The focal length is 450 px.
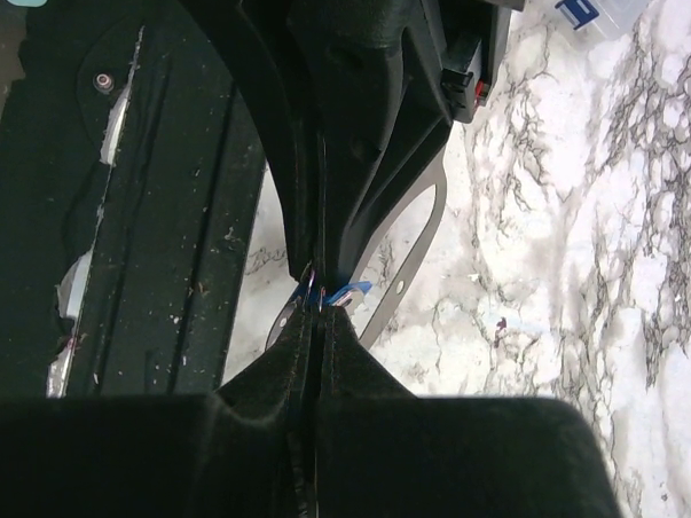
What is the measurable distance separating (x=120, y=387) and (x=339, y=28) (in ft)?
0.904

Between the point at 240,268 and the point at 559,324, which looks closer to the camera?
the point at 240,268

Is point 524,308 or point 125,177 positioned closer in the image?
point 125,177

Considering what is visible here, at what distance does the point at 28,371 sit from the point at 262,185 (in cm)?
18.3

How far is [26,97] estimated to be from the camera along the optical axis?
264 mm

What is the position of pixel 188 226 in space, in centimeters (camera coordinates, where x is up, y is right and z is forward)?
(2.2, -10.4, 29.7)

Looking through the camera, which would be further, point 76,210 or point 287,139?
point 76,210

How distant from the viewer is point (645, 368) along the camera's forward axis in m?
0.409

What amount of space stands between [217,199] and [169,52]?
0.328 ft

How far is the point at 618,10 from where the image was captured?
0.346 metres

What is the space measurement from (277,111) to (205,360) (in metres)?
0.224

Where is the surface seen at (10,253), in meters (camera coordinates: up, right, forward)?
(0.003, -0.198, 0.261)

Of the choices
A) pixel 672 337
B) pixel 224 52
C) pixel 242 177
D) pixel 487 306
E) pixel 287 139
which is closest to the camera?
pixel 224 52

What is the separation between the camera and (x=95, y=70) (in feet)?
0.901

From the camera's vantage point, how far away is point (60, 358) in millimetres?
269

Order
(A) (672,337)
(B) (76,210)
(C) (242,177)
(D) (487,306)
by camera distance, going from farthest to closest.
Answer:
(A) (672,337) > (D) (487,306) > (C) (242,177) > (B) (76,210)

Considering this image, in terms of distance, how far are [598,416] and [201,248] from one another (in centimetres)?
36.3

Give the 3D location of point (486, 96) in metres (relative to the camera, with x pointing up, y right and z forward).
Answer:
(0.055, 0.048, 0.152)

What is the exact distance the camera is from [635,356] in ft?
1.331

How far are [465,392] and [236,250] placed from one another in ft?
0.680

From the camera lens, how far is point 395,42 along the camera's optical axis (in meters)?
0.081

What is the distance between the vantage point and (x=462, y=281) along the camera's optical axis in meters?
0.353

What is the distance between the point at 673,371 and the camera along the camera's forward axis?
0.420 metres
